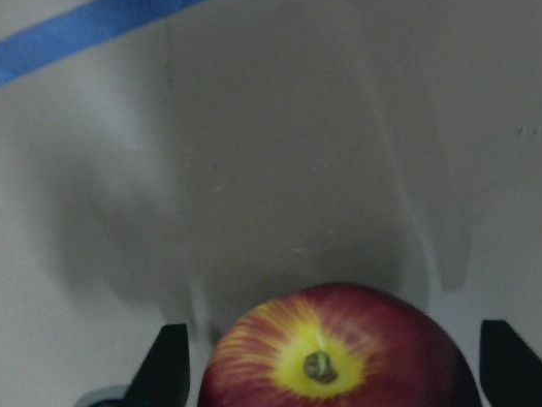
Query: Can you tell me the distance from the gripper's fingers to the red apple near (333, 344)?
A: 51 millimetres
B: 103 millimetres
Result: A
